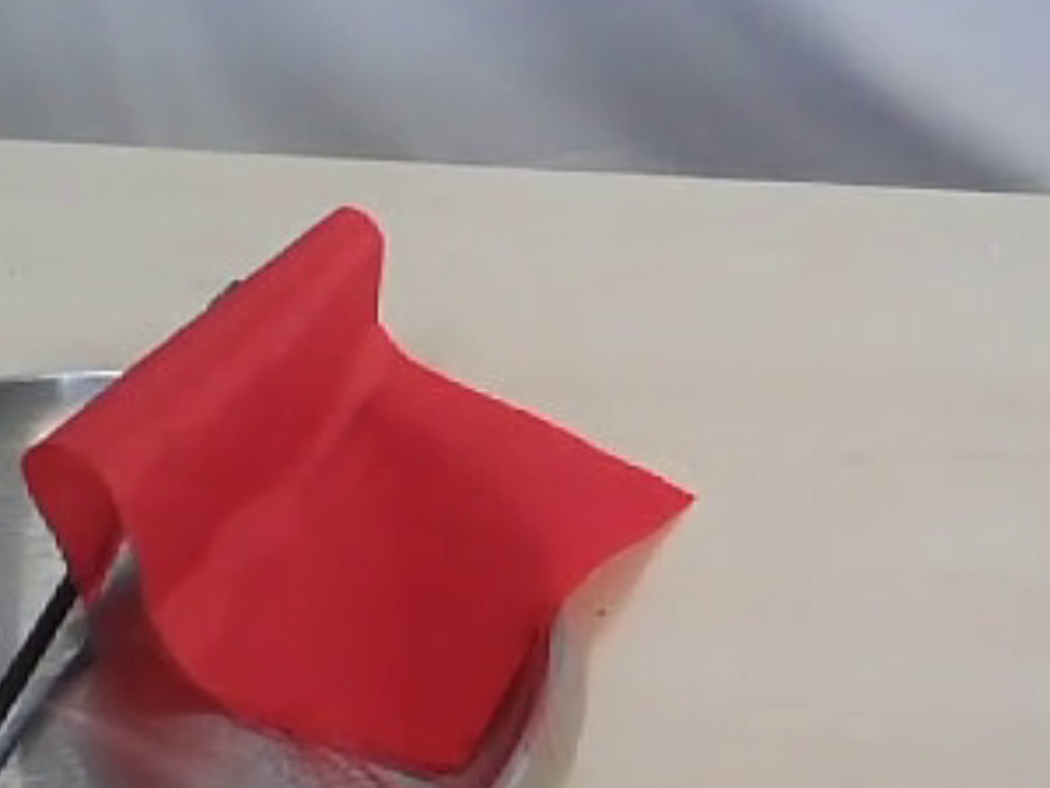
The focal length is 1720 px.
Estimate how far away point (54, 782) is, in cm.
38.9
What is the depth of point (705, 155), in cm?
113.7
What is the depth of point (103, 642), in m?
0.427
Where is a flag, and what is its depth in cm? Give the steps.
Location: (327, 478)
Edge pixels: (159, 348), (524, 665)
Span in pixels = sqrt((524 - 159)^2 + (665 - 348)^2) = 483 px
Real span ≈ 12.4 cm
Distance = focal length * real span / span in pixels = 1720 * 12.4 / 483 = 44.2 cm
